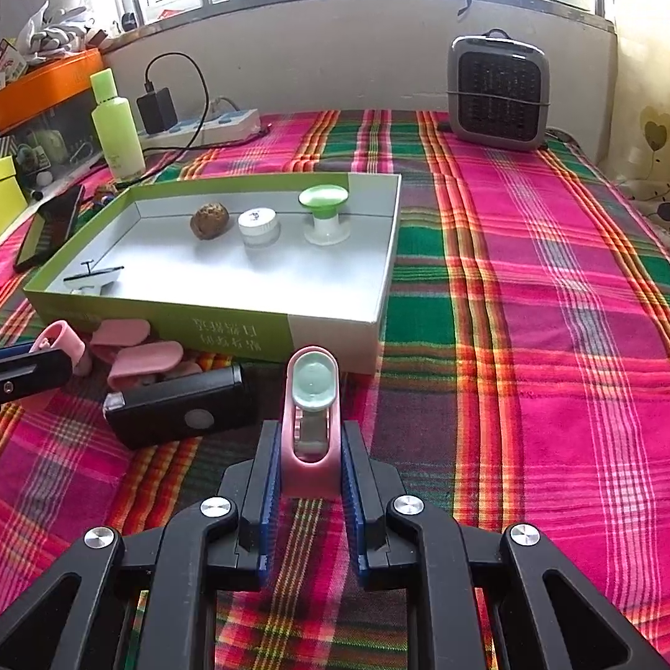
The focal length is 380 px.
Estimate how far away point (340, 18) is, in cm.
45.4
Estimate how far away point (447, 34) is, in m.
0.43
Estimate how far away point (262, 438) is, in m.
0.11
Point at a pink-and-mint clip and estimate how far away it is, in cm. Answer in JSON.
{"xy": [310, 420], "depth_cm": 11.6}
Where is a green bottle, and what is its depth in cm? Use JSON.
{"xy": [113, 115], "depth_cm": 36.5}
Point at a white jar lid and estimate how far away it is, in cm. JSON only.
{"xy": [258, 221], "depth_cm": 25.0}
